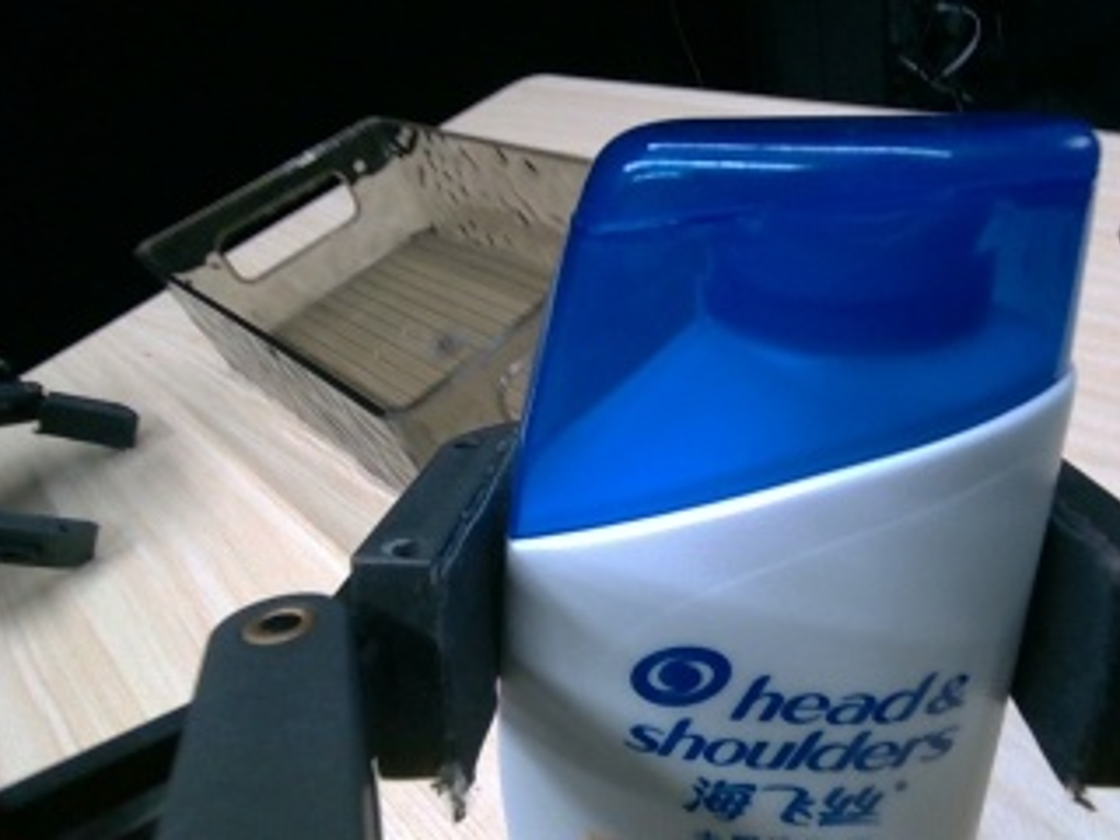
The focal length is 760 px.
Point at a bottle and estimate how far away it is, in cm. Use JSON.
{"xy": [796, 421], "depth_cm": 6.7}
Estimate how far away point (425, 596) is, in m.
0.067
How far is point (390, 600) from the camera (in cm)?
6.8
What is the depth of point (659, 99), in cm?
57.7
